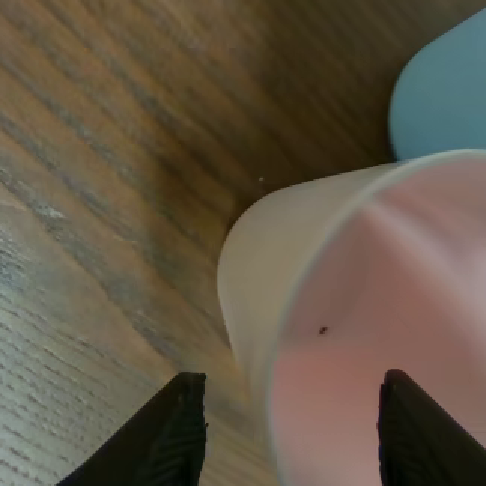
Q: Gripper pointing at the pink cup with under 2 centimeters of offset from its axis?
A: no
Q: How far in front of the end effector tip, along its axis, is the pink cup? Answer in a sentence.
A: Along the tool axis, the pink cup sits beyond the tool tip by 6.1 centimeters.
